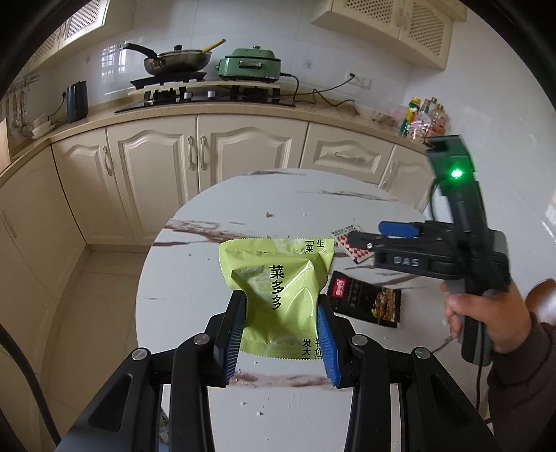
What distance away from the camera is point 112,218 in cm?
85.1

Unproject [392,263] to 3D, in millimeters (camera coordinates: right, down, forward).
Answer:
(92, 16, 155)

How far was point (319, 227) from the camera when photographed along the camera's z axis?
1.042ft

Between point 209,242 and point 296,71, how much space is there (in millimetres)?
1194

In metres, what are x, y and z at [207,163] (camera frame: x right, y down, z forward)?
(-0.272, -0.307, 0.760)

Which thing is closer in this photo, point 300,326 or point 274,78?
point 300,326

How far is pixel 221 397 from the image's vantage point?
13.9 cm

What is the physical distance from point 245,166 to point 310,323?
2.542 ft

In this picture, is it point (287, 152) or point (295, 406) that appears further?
point (287, 152)

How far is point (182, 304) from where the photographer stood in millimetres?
196

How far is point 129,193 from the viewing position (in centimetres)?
78.2

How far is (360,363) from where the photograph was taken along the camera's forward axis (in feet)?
0.210

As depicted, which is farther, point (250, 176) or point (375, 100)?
point (375, 100)

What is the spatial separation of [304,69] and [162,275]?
127.6 centimetres

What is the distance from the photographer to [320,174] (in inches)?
18.00

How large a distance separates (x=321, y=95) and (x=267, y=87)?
39.3 centimetres

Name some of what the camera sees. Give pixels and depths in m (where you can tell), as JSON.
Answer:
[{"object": "round marble table", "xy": [181, 285], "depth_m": 0.211}, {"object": "black packet", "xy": [368, 303], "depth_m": 0.227}, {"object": "checkered wrapper", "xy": [358, 253]}, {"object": "green snack bag", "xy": [278, 296], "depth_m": 0.115}]

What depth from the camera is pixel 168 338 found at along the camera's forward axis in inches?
6.58
